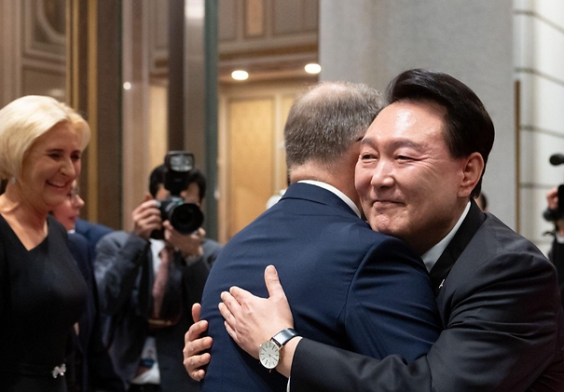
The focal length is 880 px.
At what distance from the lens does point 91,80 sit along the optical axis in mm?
4278

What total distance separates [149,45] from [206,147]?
520 centimetres

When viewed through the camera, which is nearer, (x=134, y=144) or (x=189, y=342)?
(x=189, y=342)

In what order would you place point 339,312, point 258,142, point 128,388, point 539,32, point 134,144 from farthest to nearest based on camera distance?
point 258,142, point 134,144, point 539,32, point 128,388, point 339,312

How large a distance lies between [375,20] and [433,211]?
7.59 feet

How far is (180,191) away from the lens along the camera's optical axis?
3286mm

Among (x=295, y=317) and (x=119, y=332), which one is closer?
(x=295, y=317)

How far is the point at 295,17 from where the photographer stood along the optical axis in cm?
1034

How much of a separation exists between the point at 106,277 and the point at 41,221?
82 cm

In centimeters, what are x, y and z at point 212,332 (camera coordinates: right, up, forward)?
(-13, -26, 165)

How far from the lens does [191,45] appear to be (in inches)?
209

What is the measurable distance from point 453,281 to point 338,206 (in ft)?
0.87

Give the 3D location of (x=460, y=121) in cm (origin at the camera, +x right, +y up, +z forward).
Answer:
(33, 14, 163)

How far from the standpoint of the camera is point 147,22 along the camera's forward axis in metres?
10.1

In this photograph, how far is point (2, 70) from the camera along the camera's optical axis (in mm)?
4263

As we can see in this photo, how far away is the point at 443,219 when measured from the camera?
163cm

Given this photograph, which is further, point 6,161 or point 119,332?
point 119,332

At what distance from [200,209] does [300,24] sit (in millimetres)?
7354

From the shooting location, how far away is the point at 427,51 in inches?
147

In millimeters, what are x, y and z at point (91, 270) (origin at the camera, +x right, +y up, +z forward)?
(-640, -251, 2935)

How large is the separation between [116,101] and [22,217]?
6.69 feet

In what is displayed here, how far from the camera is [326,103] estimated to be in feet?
5.72

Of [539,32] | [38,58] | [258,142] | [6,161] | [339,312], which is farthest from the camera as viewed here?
[258,142]
